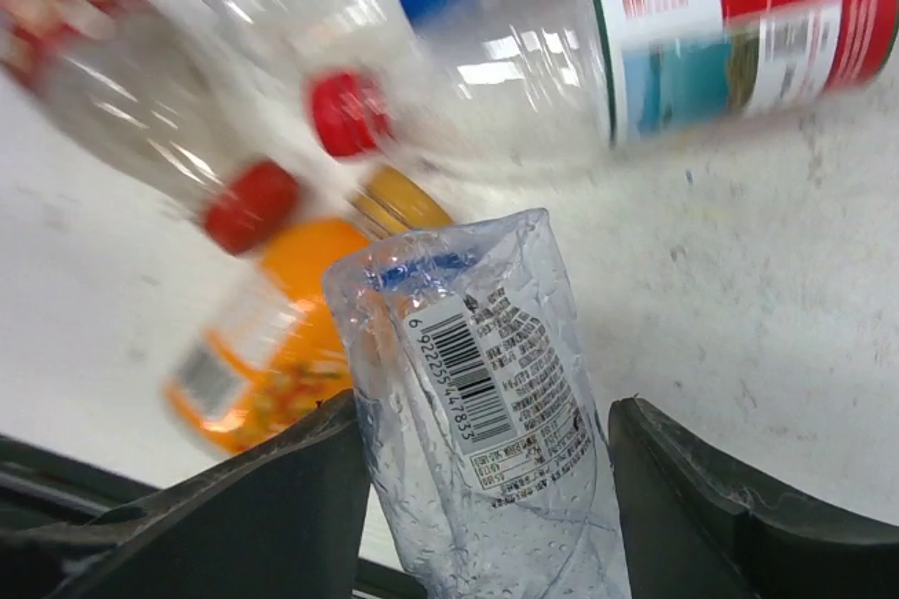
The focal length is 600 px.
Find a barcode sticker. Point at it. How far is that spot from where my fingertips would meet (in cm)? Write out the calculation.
Where the fingertips would meet: pixel (491, 403), depth ≈ 14.9 cm
Barcode sticker: pixel (214, 386), depth ≈ 20.2 cm
Ahead = object depth − fingertip depth = 20.2 − 14.9 = 5.3 cm
Right of the fingertips ≈ -9.5 cm
Down from the fingertips ≈ 0.1 cm
Distance = √(ahead² + right² + down²) = √(5.3² + (-9.5)² + 0.1²) = 10.9 cm
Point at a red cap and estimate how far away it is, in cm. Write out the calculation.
Position in the image: (254, 203)
Edges: (217, 243), (288, 172)
Size in the image = √((288 − 217)² + (243 − 172)²) = 100 px
Physical size ≈ 3.9 cm
Distance = focal length × physical size / size in the image = 600 × 3.9 / 100 = 23.4 cm
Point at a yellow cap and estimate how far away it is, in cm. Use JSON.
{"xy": [393, 203], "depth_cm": 21.6}
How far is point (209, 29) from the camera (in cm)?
25.2
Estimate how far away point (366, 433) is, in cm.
12.2
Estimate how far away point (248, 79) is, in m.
0.253
